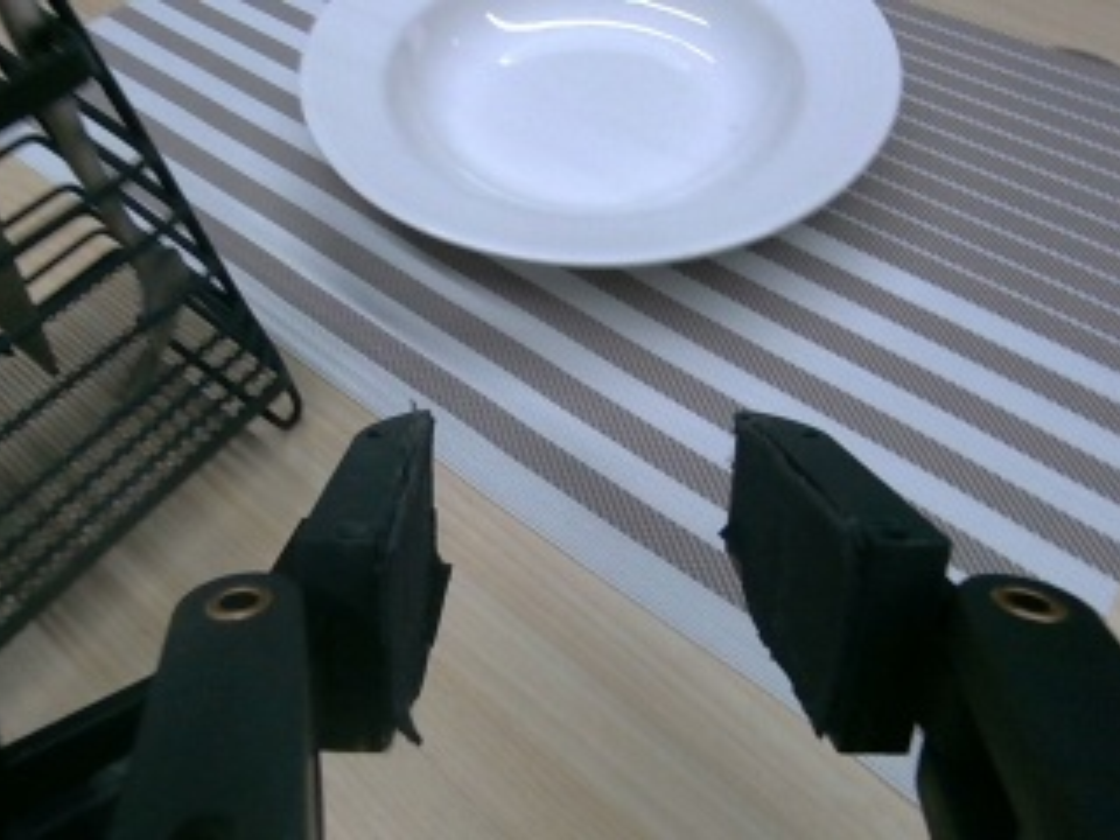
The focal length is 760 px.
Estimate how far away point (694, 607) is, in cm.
20.2
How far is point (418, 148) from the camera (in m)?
0.265
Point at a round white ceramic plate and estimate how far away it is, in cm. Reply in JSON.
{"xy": [575, 131], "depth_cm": 28.9}
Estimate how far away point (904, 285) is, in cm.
25.4
